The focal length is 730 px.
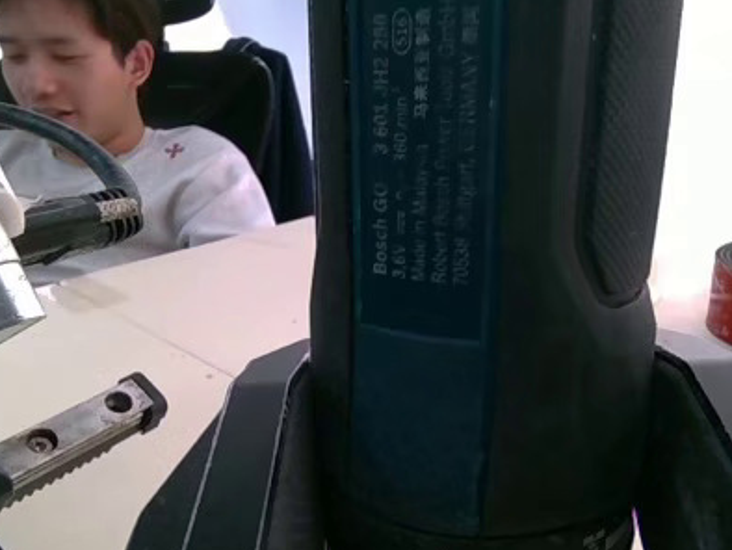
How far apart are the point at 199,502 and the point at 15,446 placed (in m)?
0.089

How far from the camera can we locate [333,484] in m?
0.078

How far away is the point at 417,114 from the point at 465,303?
0.68 inches

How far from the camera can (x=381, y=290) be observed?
0.069 metres

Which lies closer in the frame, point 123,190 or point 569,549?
point 569,549

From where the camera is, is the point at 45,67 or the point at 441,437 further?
the point at 45,67

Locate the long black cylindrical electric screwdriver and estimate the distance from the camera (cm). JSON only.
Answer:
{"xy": [483, 264], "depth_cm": 6.4}

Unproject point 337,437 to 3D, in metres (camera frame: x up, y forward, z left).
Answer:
(-0.017, 0.076, 0.003)

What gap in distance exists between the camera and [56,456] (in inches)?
5.42

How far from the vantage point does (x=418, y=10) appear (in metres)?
0.063

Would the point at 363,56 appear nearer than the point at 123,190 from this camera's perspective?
Yes

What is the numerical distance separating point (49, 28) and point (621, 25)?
961mm

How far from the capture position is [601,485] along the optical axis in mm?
72

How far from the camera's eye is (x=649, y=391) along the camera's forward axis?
0.246 ft

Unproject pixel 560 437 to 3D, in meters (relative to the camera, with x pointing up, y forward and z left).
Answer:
(-0.016, 0.069, -0.019)

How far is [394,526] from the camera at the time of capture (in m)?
0.074

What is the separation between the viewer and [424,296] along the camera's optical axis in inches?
2.64
